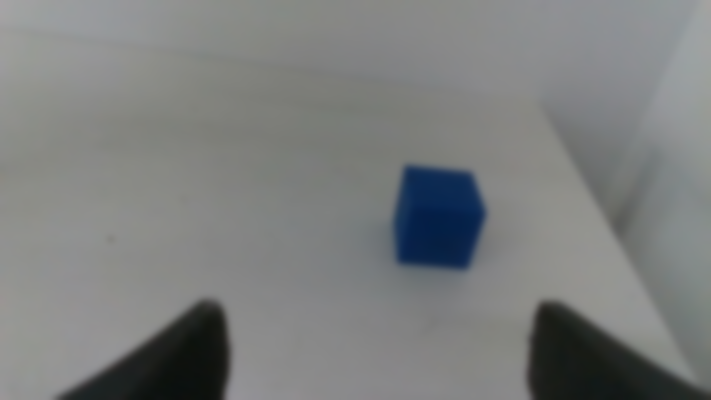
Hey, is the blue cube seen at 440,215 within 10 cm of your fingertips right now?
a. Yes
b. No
b
